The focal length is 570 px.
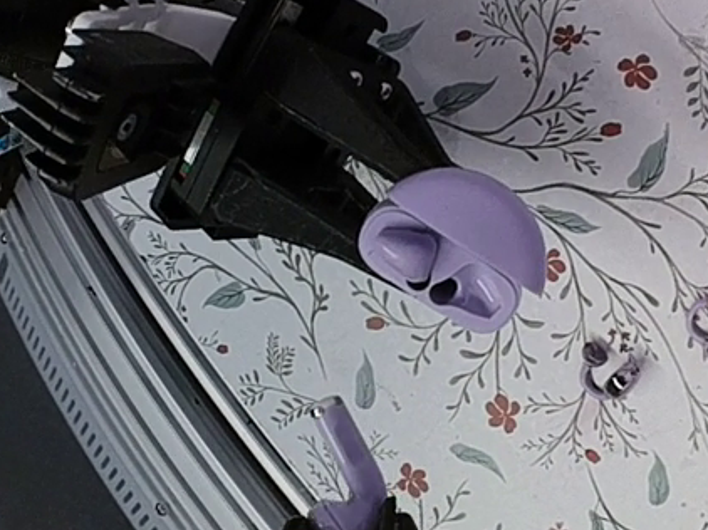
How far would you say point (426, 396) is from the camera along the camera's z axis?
27.9 cm

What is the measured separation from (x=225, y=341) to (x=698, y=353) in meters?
0.256

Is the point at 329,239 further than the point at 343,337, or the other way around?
the point at 343,337

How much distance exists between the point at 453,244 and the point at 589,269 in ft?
0.398

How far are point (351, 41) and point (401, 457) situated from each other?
0.205 m

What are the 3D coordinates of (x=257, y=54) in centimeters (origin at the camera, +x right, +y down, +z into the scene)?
(-3.0, -6.5, 16.7)

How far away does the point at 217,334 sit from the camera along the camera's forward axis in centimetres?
33.8

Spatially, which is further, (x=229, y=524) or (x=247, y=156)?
(x=229, y=524)

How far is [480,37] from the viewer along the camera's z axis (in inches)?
9.92

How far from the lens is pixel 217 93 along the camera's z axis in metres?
0.177

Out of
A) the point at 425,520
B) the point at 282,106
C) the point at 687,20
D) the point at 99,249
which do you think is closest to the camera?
the point at 282,106

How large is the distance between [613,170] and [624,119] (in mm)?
23

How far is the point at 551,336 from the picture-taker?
0.815ft

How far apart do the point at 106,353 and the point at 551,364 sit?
1.011 feet

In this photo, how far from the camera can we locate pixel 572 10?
0.756ft

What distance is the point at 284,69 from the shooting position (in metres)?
0.164

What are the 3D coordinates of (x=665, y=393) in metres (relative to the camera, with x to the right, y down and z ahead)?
(0.138, 0.058, 0.225)

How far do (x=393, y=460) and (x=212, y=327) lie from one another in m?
0.135

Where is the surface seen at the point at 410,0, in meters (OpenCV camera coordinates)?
(0.029, -0.133, 0.267)

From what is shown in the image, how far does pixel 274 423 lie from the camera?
1.061ft

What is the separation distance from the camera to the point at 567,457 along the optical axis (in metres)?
0.247

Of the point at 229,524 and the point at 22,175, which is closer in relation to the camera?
the point at 229,524

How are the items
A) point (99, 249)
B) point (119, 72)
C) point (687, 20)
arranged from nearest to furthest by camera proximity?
point (119, 72) < point (687, 20) < point (99, 249)
